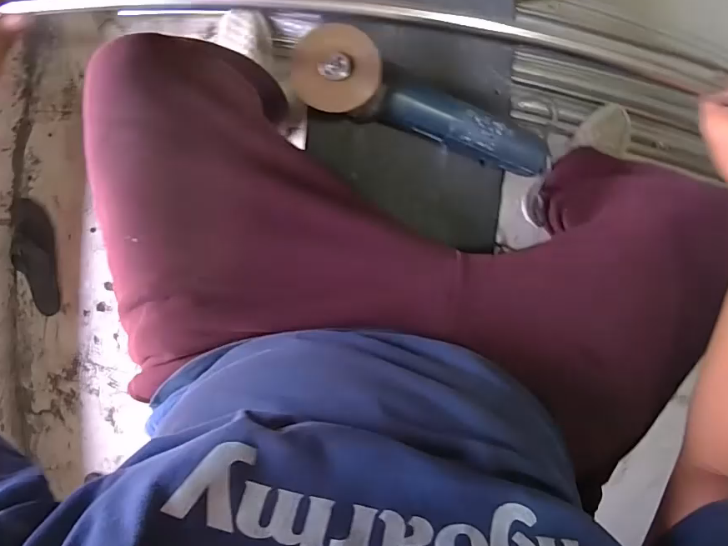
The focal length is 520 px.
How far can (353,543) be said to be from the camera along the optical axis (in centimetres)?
24.8

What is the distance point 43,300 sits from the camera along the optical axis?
3.597ft

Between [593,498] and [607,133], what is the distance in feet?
2.39

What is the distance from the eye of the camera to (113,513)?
21.8 centimetres

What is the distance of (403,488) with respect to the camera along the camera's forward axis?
0.28 m

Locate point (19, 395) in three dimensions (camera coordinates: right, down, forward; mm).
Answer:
(-910, 351, 1127)

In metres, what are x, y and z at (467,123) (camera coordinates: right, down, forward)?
(0.116, -0.161, 0.541)

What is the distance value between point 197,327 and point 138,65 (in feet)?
0.84

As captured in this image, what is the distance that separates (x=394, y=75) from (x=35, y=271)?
990mm

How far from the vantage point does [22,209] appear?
105.0 centimetres

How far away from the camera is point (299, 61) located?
1.641 ft

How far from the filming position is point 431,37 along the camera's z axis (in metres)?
0.59

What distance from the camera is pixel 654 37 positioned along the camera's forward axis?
0.86 meters

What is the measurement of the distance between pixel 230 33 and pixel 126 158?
619 mm

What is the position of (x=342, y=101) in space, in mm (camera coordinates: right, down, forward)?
(-20, -178, 514)

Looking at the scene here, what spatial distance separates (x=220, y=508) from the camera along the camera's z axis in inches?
9.36
